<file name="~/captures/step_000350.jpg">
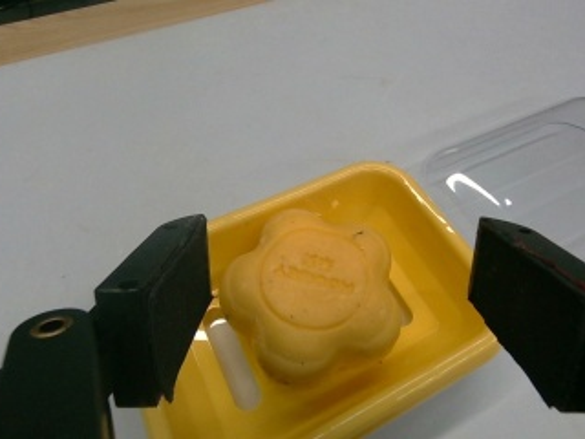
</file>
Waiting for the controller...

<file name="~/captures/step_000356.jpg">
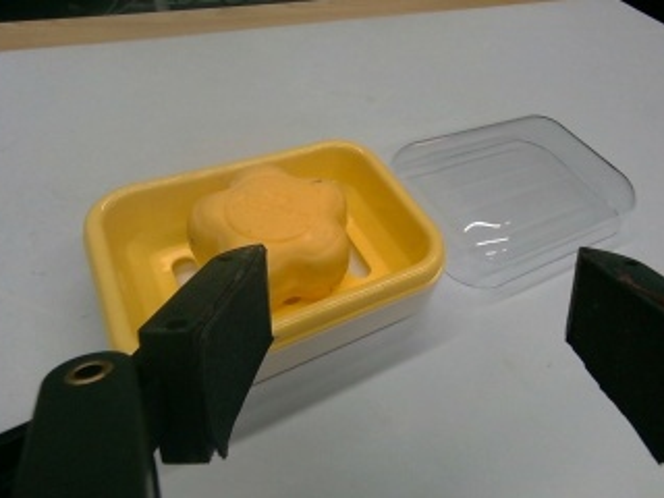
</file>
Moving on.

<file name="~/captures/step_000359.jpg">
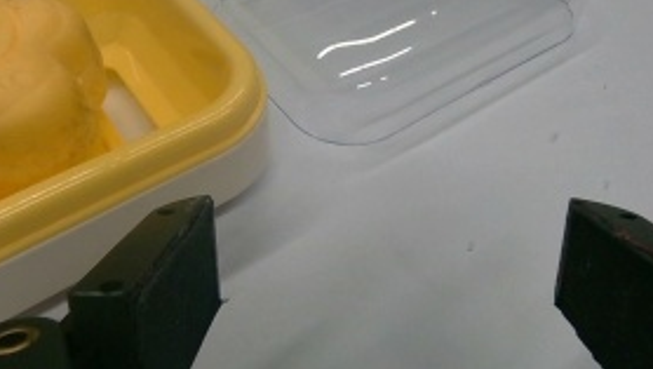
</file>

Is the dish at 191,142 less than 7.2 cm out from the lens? nope
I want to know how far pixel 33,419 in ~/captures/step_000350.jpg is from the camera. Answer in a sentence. Seen from the camera, pixel 33,419 in ~/captures/step_000350.jpg lies at a depth of 4.8 cm.
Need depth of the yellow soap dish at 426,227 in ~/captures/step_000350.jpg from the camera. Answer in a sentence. The distance between the lens and the yellow soap dish at 426,227 in ~/captures/step_000350.jpg is 16.4 cm.
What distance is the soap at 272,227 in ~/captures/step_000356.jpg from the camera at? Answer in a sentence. Looking through the camera, the soap at 272,227 in ~/captures/step_000356.jpg is about 17.1 cm away.
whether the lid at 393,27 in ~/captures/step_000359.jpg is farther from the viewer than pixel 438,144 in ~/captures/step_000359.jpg yep
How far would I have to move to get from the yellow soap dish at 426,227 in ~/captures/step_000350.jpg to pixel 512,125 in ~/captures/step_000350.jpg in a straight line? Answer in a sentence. distance from the yellow soap dish at 426,227 in ~/captures/step_000350.jpg to pixel 512,125 in ~/captures/step_000350.jpg is roughly 12.6 cm
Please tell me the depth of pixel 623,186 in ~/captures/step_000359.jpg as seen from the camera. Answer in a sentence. The depth of pixel 623,186 in ~/captures/step_000359.jpg is 15.3 cm.
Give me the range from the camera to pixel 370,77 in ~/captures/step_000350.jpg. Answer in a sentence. Pixel 370,77 in ~/captures/step_000350.jpg lies at roughly 26.4 cm from the camera.
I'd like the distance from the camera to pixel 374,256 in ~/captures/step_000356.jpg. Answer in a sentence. Pixel 374,256 in ~/captures/step_000356.jpg is at a depth of 21.3 cm.
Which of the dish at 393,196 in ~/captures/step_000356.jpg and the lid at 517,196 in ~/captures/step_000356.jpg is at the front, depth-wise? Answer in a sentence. Depth-wise, of the dish at 393,196 in ~/captures/step_000356.jpg and the lid at 517,196 in ~/captures/step_000356.jpg, the nearer is the dish.
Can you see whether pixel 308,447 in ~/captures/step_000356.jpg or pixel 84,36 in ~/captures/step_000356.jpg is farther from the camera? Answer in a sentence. Checking pixel 308,447 in ~/captures/step_000356.jpg against pixel 84,36 in ~/captures/step_000356.jpg, the farther from the camera turns out to be pixel 84,36 in ~/captures/step_000356.jpg.
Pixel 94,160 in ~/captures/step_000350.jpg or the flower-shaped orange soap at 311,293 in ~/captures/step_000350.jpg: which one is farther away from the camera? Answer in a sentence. Measured from the camera, the farther of pixel 94,160 in ~/captures/step_000350.jpg and the flower-shaped orange soap at 311,293 in ~/captures/step_000350.jpg is pixel 94,160 in ~/captures/step_000350.jpg.
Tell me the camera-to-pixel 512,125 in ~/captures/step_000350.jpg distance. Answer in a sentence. Pixel 512,125 in ~/captures/step_000350.jpg is at a depth of 24.0 cm.
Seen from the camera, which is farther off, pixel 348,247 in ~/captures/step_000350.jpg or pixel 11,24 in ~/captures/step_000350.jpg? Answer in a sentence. When pixel 348,247 in ~/captures/step_000350.jpg and pixel 11,24 in ~/captures/step_000350.jpg are compared by camera distance, the farther is pixel 11,24 in ~/captures/step_000350.jpg.
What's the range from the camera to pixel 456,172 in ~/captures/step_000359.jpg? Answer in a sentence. Pixel 456,172 in ~/captures/step_000359.jpg appears at a camera distance of 15.4 cm.
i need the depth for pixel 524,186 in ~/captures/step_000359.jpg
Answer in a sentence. The estimated depth of pixel 524,186 in ~/captures/step_000359.jpg from the camera is 15.2 cm.
